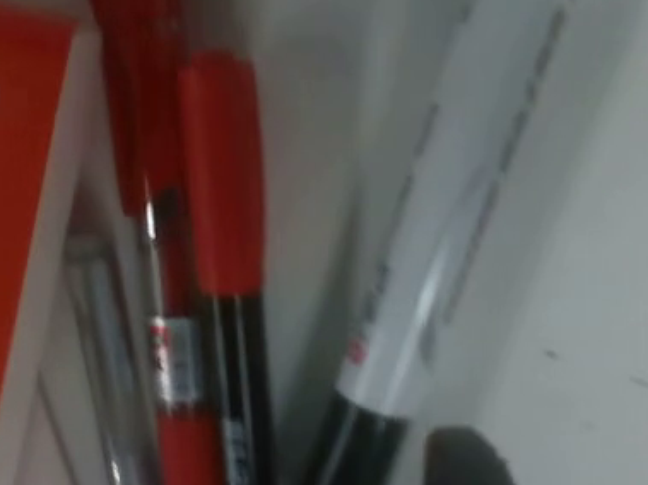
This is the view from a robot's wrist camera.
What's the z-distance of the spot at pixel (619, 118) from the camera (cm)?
Roughly 18.9 cm.
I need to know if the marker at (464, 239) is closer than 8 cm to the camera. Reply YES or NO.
NO.
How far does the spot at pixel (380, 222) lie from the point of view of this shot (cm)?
Roughly 18.8 cm.
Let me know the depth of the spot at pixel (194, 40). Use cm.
Roughly 18.4 cm.
